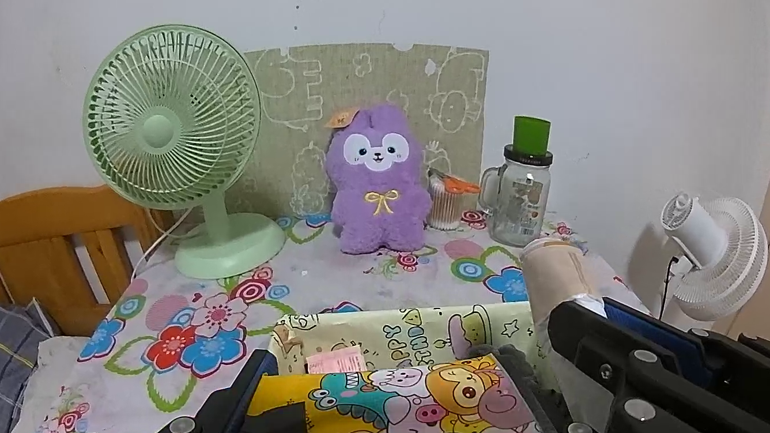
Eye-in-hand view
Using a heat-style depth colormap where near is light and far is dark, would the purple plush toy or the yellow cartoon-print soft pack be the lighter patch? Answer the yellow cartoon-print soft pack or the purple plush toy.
the yellow cartoon-print soft pack

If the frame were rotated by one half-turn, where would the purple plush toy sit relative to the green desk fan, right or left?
left

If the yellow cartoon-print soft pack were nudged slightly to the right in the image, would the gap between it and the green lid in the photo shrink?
yes

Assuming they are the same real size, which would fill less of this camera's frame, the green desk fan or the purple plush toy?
the purple plush toy

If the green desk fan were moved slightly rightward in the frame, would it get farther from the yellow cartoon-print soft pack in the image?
no

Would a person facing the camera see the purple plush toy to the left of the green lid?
no

